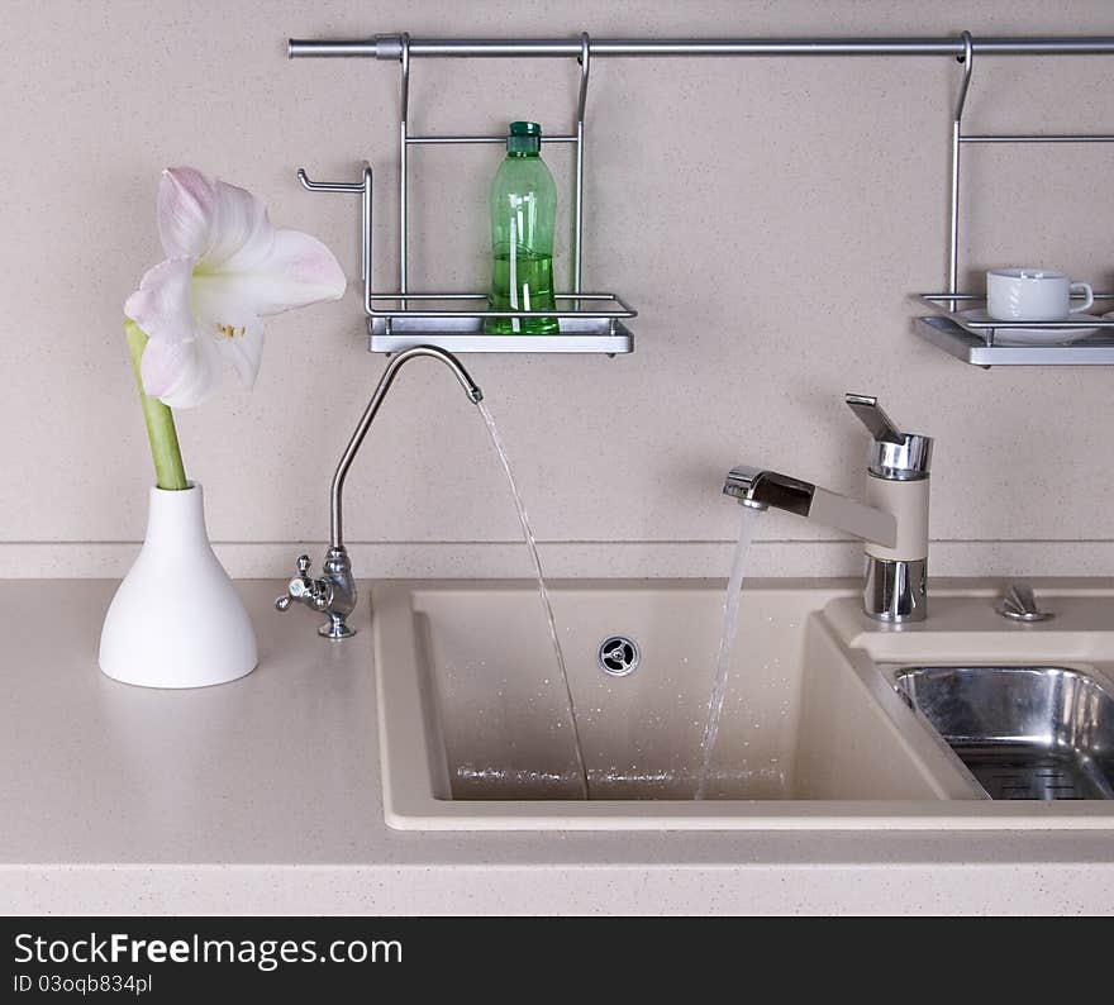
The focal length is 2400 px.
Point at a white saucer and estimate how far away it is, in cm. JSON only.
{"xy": [1029, 332], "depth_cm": 218.4}
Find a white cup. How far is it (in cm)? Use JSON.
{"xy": [1033, 295], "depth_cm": 218.6}
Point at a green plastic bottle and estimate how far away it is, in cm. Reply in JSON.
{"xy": [522, 236], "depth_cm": 231.7}
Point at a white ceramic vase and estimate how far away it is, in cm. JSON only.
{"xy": [176, 606], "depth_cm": 209.9}
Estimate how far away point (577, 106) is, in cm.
232.4
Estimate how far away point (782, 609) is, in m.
2.387
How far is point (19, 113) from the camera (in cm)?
230.4
